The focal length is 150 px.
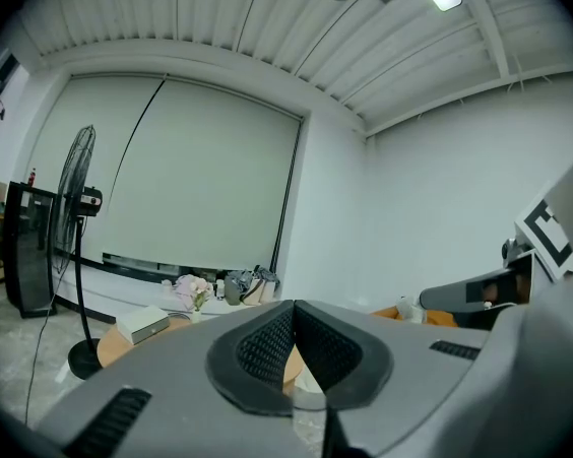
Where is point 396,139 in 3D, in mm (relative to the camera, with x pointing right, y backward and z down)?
(1282, -1393, -1054)

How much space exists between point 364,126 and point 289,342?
2328mm

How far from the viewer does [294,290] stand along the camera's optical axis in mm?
1351

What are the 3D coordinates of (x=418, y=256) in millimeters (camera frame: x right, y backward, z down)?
(1200, -1122, 257)

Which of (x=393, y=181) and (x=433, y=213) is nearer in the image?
(x=433, y=213)

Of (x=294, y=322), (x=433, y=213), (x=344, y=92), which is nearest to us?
(x=294, y=322)

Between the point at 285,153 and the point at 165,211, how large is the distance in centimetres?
126.9

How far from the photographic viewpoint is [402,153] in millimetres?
1328

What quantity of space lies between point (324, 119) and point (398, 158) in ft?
3.12

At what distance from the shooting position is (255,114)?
1.36 metres

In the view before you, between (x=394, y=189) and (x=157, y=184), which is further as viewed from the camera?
(x=394, y=189)

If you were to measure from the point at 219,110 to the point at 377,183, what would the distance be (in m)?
1.88

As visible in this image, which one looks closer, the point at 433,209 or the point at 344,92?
the point at 433,209

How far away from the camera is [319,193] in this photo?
1.46 meters

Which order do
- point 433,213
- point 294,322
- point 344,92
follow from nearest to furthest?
point 294,322
point 433,213
point 344,92

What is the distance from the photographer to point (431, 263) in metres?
1.01

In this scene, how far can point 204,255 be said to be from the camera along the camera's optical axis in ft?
4.05

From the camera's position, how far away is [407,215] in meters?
1.26

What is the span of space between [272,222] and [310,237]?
1.292ft

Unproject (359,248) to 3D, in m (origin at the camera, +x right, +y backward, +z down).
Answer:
(0.860, -1.698, 0.232)

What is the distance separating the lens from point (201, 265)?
4.013 feet

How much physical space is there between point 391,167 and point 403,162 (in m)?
0.15

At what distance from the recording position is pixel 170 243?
1.10 meters
